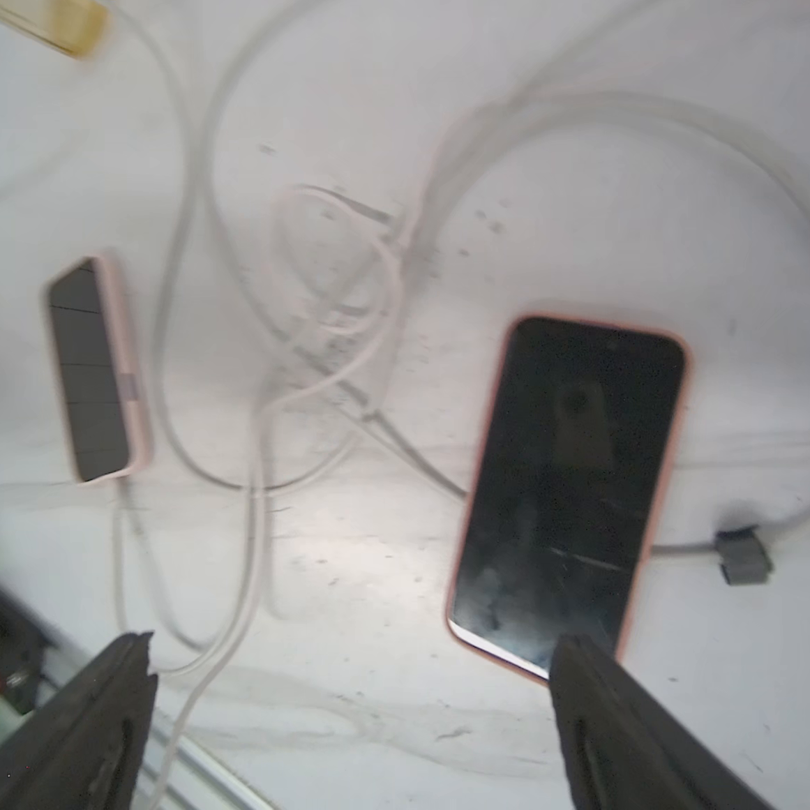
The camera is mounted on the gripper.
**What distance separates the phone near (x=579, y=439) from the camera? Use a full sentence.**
Along the camera's viewing axis, the phone near (x=579, y=439) is 0.208 meters out.

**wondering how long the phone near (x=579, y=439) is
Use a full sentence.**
At full length, the phone near (x=579, y=439) measures close to 0.151 meters.

